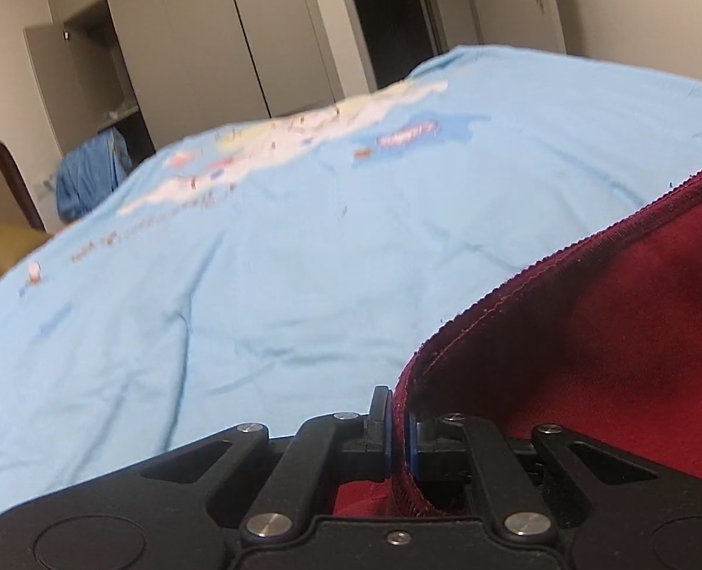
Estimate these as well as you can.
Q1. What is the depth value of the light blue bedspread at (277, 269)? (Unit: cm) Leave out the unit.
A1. 45.8

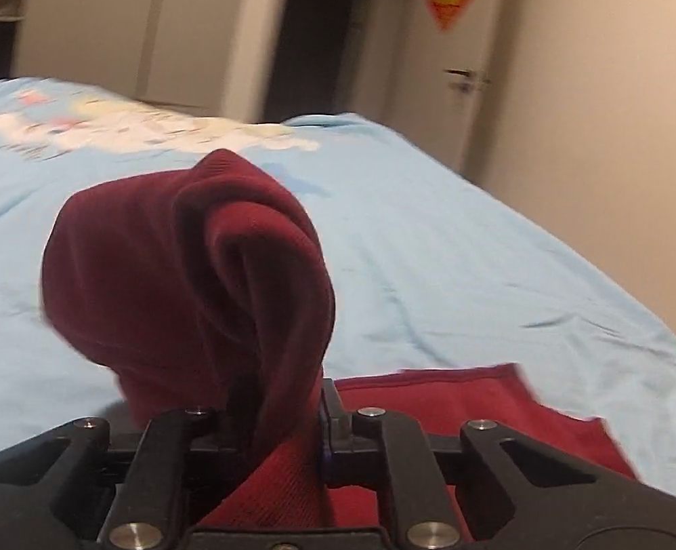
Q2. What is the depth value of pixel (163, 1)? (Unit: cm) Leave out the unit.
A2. 248.0

